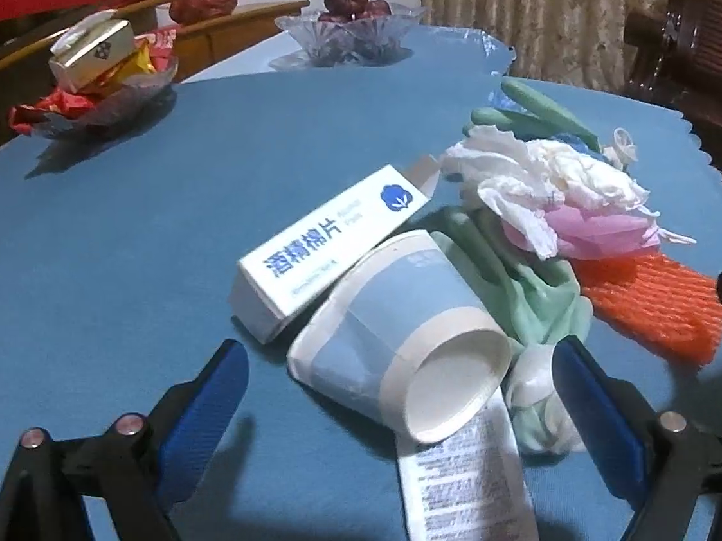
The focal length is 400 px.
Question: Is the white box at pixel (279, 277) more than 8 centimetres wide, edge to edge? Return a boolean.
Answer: false

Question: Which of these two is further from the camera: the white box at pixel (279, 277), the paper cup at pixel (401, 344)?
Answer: the white box

